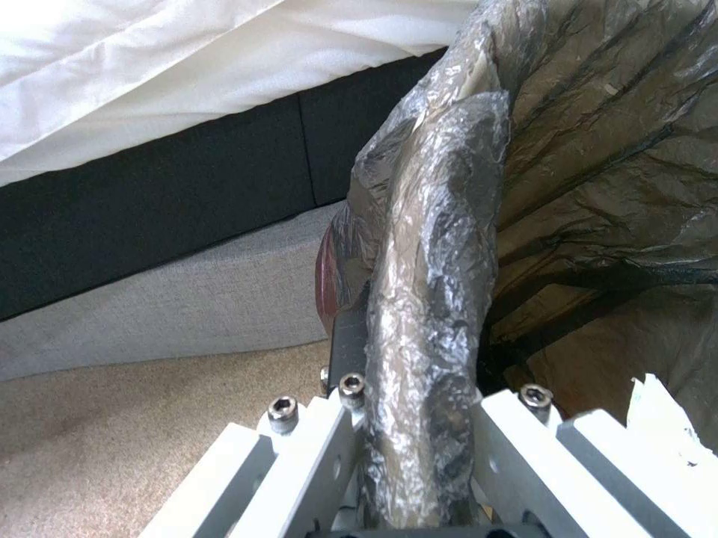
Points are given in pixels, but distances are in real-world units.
Going straight from pixel [168, 297] to pixel [106, 354] covers 14.4 cm.
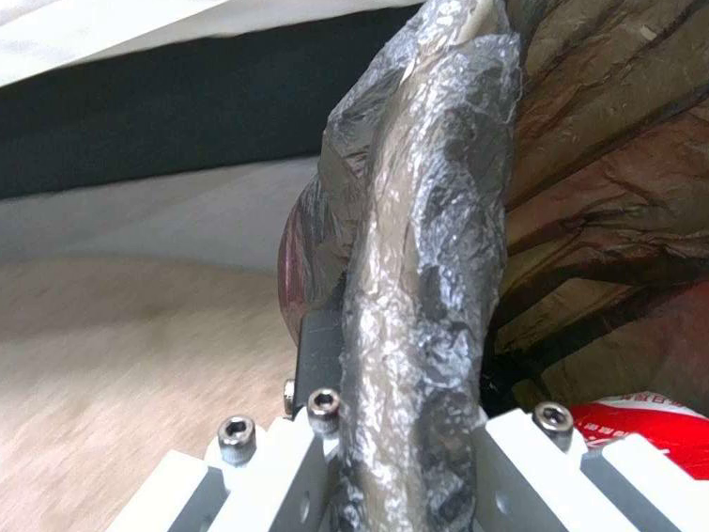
Going straight from pixel [670, 174] to pixel [294, 129] covers 34.5 cm.
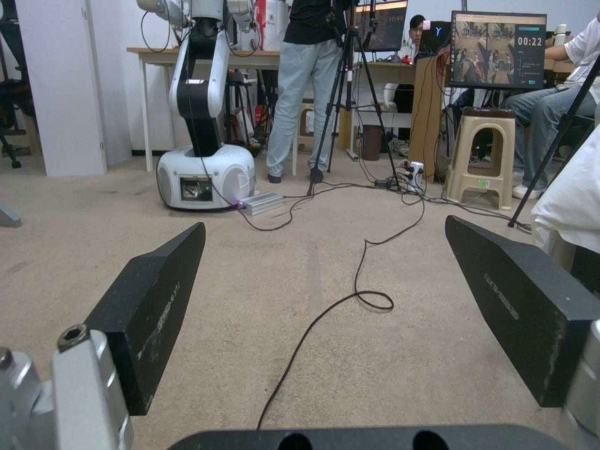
Going straight from pixel [106, 102] to pixel [400, 246] covers 233.9 cm.
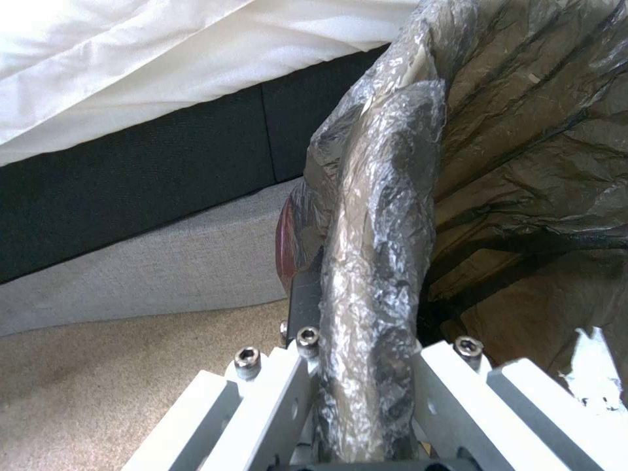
Going straight from pixel [248, 91] to pixel [254, 239] covers 17.6 cm.
